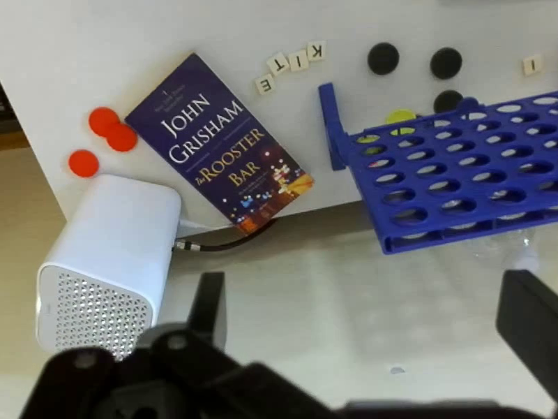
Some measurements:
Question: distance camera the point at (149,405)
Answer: That's 111 mm.

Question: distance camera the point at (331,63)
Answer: That's 540 mm.

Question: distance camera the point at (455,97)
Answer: That's 564 mm.

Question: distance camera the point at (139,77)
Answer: That's 535 mm.

